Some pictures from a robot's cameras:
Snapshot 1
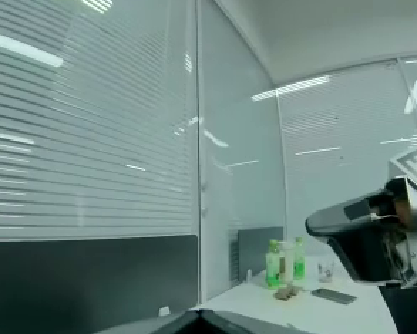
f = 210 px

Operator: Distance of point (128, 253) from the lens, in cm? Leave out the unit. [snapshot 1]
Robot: 43.8
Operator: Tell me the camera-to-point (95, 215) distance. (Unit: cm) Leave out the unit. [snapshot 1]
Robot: 43.6
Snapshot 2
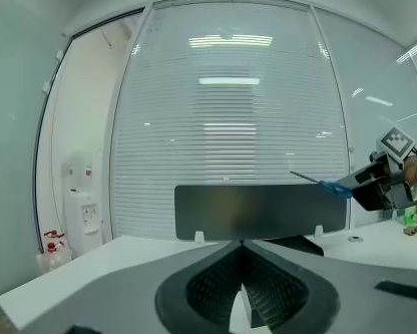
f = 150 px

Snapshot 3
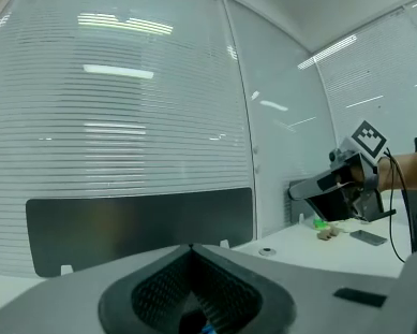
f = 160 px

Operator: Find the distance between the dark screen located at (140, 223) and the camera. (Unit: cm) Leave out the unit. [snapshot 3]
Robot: 44.5
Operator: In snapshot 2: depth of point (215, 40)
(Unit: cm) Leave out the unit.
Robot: 74.3
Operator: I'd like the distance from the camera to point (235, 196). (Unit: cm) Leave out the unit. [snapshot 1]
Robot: 101.2
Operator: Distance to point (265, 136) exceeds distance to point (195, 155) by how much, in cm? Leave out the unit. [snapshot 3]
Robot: 21.5
